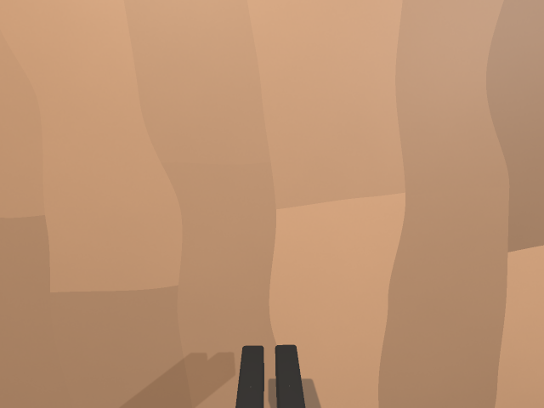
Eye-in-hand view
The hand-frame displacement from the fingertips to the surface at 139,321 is 0.05m to the left, 0.00m up and 0.02m forward.
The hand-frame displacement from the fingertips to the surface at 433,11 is 0.06m to the right, 0.11m up and 0.03m forward.
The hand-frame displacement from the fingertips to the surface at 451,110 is 0.07m to the right, 0.08m up and 0.03m forward.
